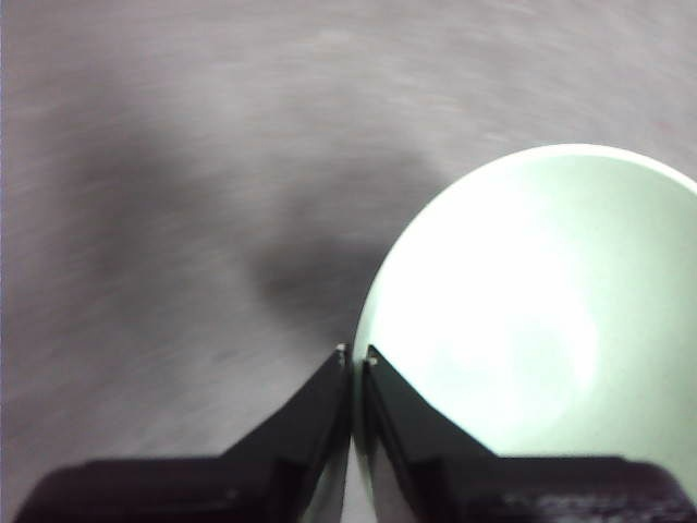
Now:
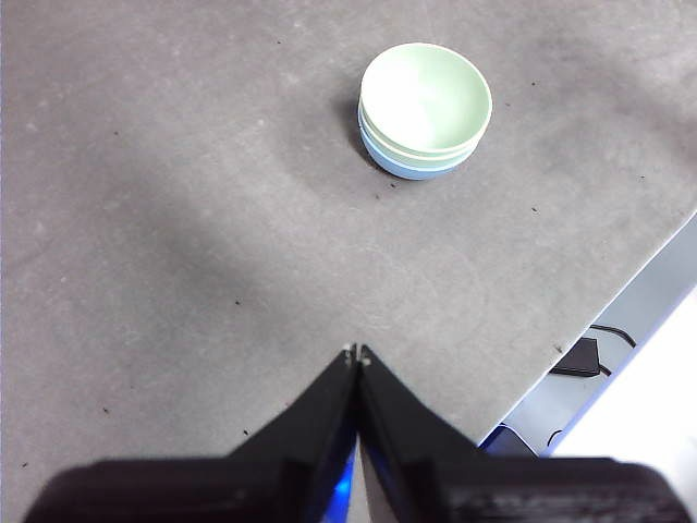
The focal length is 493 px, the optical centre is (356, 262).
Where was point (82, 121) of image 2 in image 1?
out of view
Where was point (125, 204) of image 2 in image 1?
[77, 110]
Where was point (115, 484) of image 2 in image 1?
on the gripper
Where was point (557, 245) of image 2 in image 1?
out of view
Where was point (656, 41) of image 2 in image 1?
out of view
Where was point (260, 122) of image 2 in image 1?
[342, 36]
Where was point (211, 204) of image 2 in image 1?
[233, 152]
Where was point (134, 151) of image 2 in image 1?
[117, 20]
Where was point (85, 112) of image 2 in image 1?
out of view
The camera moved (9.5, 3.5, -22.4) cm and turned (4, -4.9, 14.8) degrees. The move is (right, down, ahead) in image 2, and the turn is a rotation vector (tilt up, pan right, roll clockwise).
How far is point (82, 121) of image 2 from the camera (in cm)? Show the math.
Same point in image 1: out of view, so can't triangulate
Depth: about 55.3 cm
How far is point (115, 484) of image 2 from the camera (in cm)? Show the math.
Same point in image 1: it moves with the camera, so can't triangulate
Depth: about 5.4 cm
